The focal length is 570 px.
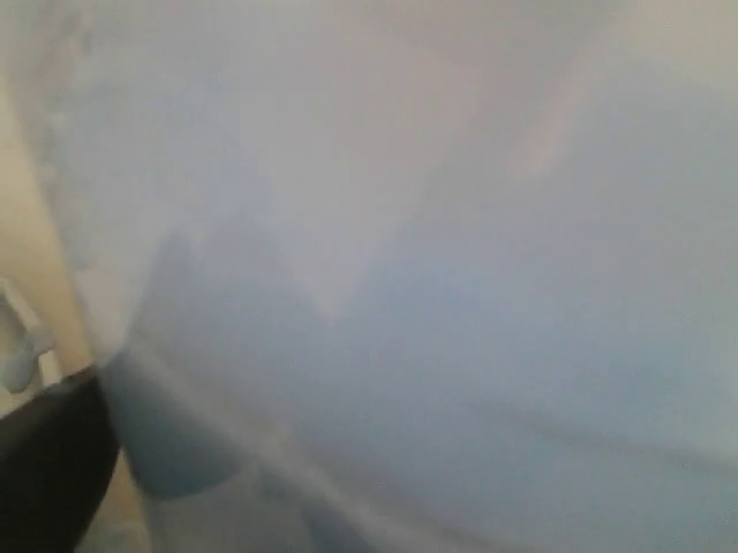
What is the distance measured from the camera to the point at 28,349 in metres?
0.169
